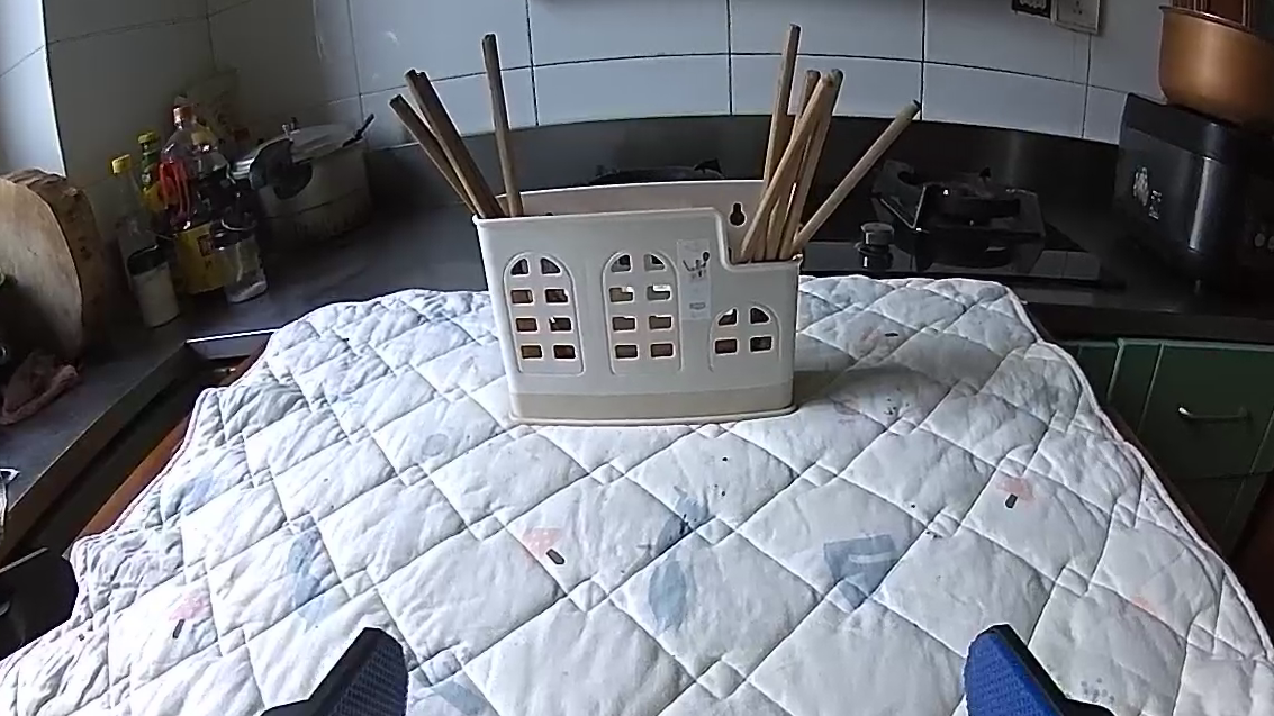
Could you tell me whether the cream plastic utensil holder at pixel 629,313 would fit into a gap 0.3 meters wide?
yes
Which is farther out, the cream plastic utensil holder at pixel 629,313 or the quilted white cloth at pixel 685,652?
It's the cream plastic utensil holder.
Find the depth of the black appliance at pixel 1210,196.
I'd say 666 millimeters.
